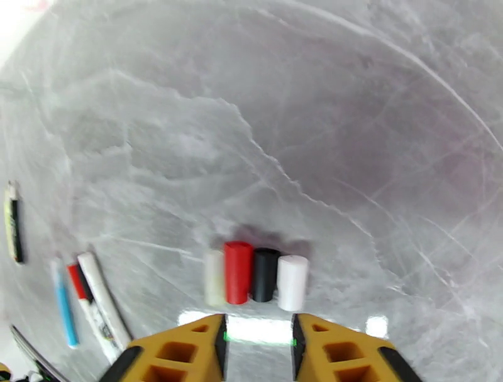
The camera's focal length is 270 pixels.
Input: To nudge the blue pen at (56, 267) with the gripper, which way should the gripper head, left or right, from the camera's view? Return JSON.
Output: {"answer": "left"}
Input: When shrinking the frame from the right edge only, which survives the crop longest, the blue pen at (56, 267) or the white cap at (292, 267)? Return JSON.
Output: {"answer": "the blue pen"}
